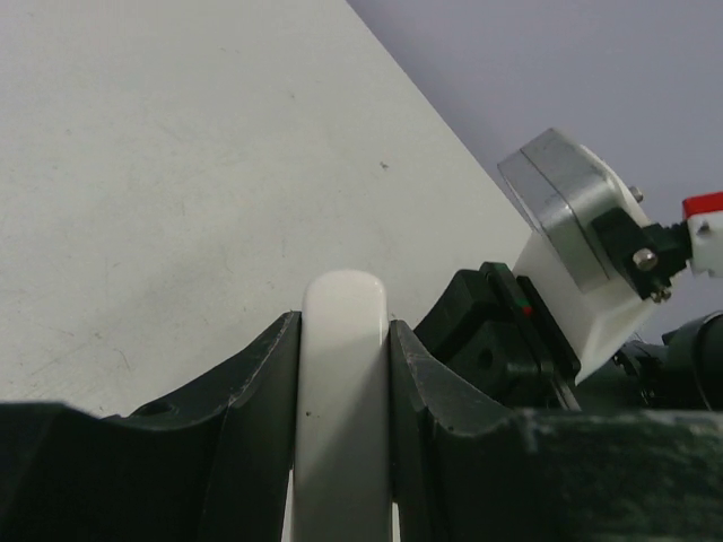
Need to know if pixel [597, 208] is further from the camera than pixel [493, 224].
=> no
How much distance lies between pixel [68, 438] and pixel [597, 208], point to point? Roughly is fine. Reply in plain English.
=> Somewhere around 5 inches.
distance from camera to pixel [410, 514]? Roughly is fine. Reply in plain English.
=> Roughly 3 inches from the viewpoint.
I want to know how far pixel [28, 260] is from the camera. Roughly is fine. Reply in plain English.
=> 13 inches or so.
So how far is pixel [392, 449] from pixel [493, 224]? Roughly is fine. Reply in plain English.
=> Best guess: 22 inches.
